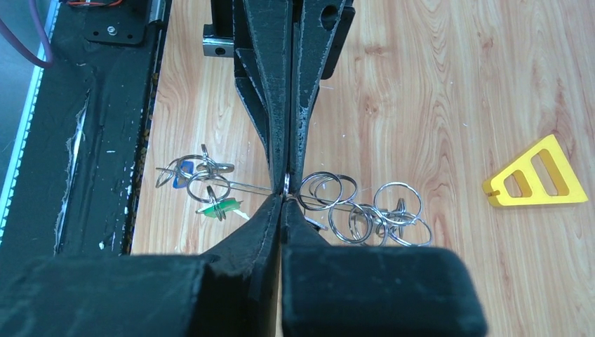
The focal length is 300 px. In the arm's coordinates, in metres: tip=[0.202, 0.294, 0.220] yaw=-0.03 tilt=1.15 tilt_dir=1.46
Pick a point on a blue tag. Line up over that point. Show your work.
Blue tag: pixel (180, 182)
Spot straight below the gripper: (261, 230)
Offset right in the image ≈ -0.094 m
Offset up in the image ≈ 0.053 m
Image right, in the arm's axes = (cos(yaw), sin(yaw)) = (cos(-0.03), sin(-0.03)) = (1.000, -0.030)
Image up, in the arm's axes = (-sin(yaw), cos(yaw)) = (0.030, 1.000)
Move = offset right × image right + offset up × image up = -0.094 × (1.000, -0.030) + 0.053 × (0.030, 1.000) = (-0.092, 0.056) m
Goal = tip + move = (0.202, 0.294) + (-0.092, 0.056) = (0.110, 0.350) m
Length of the move = √((-0.092)² + 0.056²) = 0.108 m
Lined up to begin with (within 0.02 m)? 0.108 ≥ 0.02, so no
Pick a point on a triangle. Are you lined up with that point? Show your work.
Triangle: pixel (546, 149)
Spot straight below the gripper: (261, 230)
Offset right in the image ≈ 0.379 m
Offset up in the image ≈ 0.105 m
Image right, in the arm's axes = (cos(yaw), sin(yaw)) = (cos(-0.03), sin(-0.03)) = (1.000, -0.030)
Image up, in the arm's axes = (-sin(yaw), cos(yaw)) = (0.030, 1.000)
Move = offset right × image right + offset up × image up = 0.379 × (1.000, -0.030) + 0.105 × (0.030, 1.000) = (0.382, 0.094) m
Goal = tip + move = (0.202, 0.294) + (0.382, 0.094) = (0.584, 0.388) m
Length of the move = √(0.382² + 0.094²) = 0.393 m
Lined up (within 0.02 m)? 0.393 ≥ 0.02, so no
